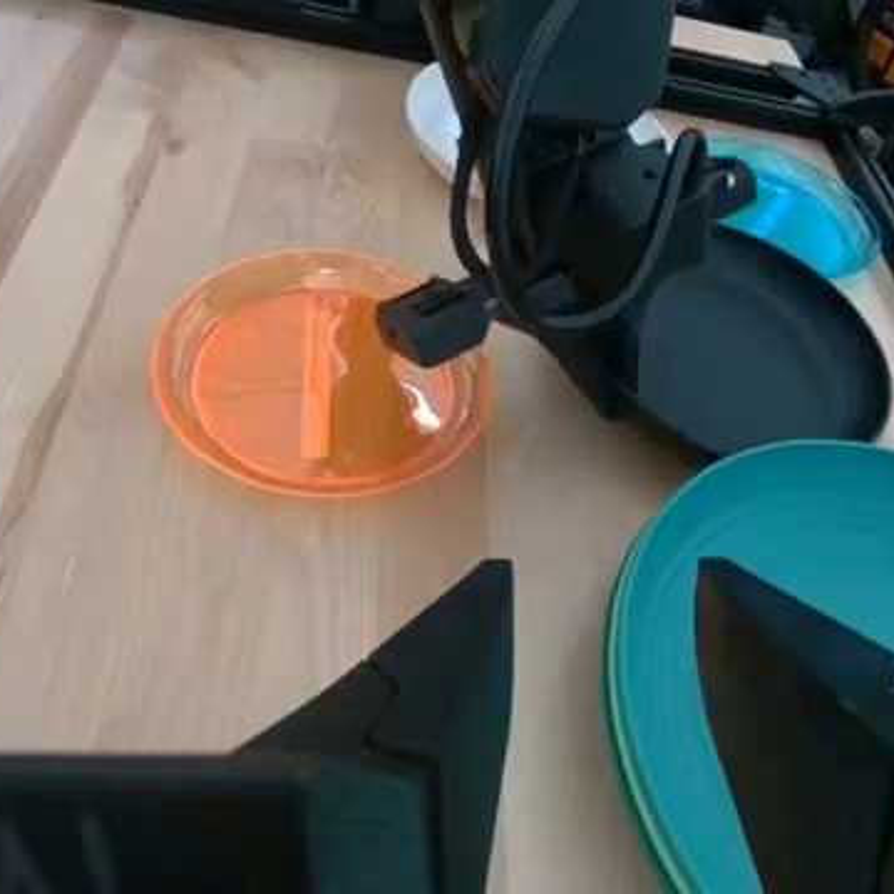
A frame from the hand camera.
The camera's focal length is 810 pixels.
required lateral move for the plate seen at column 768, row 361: right
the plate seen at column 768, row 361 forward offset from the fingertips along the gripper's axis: 36 centimetres
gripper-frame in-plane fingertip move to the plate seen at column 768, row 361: right: 13 centimetres, down: 6 centimetres
